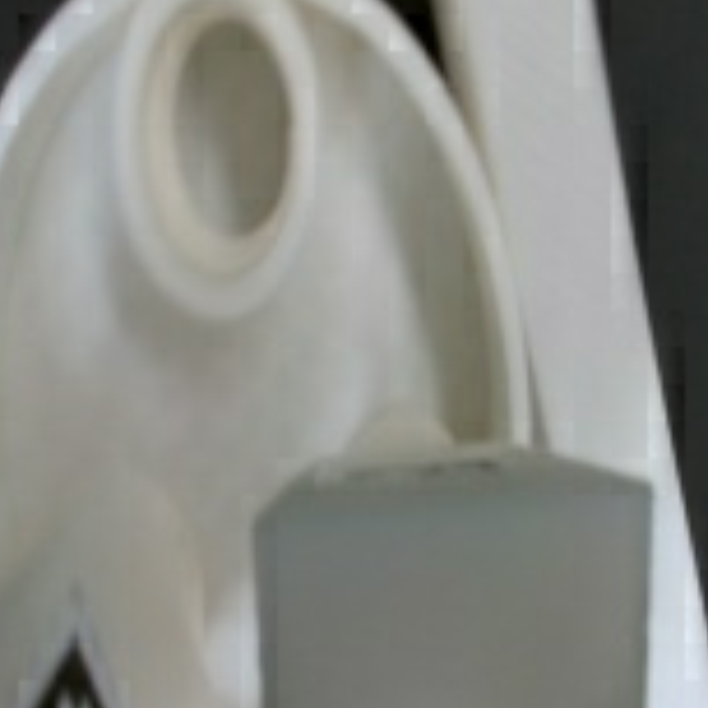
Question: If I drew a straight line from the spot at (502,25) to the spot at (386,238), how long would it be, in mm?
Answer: ~34mm.

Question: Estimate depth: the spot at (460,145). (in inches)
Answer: ~5.1in.

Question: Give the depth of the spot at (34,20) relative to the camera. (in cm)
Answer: ~14.6cm.

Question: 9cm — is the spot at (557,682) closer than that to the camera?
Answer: Yes.

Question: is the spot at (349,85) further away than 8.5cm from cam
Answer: Yes.

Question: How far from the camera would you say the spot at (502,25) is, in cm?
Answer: ~12.1cm.

